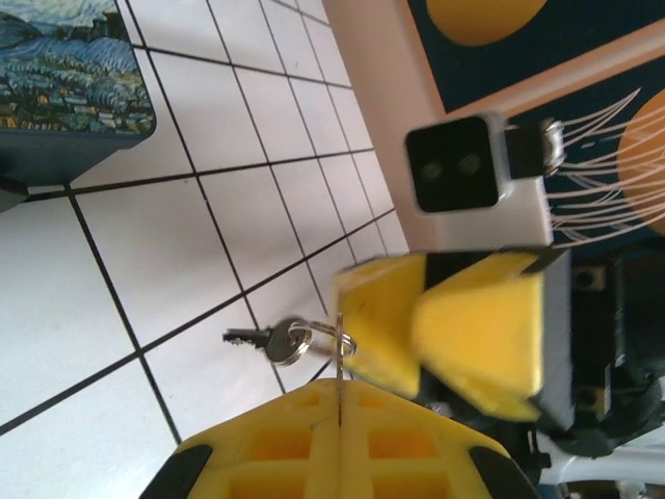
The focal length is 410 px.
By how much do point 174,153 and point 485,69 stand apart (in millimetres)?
510

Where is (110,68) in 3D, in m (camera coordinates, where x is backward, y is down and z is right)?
(-0.185, -0.084, -0.100)

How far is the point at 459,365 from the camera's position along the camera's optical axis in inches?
4.27

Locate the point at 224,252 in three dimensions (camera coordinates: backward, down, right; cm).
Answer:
(-32.1, 0.0, -8.2)

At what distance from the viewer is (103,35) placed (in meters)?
0.187

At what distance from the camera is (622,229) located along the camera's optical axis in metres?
0.588

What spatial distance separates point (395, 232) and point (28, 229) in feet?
1.638

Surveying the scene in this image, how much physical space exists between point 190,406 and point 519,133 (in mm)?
241

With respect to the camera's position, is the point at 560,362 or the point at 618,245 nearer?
the point at 560,362

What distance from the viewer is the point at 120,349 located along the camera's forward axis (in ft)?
0.761

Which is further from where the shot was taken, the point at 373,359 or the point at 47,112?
the point at 47,112

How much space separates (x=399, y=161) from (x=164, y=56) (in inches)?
17.33

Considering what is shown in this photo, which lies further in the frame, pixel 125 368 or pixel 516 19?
pixel 516 19

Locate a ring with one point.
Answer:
[315, 335]

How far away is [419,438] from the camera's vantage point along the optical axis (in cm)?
7.1

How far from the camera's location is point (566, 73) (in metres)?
0.571

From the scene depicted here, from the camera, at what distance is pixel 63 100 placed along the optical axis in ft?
0.536

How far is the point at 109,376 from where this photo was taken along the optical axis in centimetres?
22.3

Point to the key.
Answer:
[340, 379]
